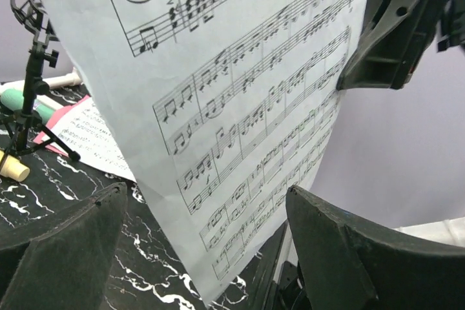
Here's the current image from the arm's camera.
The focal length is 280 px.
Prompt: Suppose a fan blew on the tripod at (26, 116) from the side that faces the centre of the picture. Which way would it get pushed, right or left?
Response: Left

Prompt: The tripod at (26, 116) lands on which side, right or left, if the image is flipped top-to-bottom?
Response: Left

